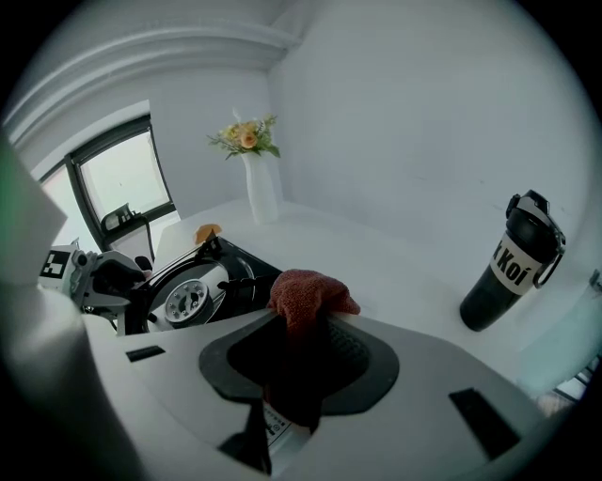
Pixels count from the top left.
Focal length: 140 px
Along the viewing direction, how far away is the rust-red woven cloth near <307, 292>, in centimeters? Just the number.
9.9
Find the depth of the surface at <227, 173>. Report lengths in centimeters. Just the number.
108.0
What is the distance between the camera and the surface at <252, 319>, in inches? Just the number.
3.2
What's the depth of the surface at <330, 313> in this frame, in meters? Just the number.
0.092
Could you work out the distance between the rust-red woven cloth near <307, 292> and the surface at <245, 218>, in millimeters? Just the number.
510
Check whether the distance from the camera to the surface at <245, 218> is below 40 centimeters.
No.
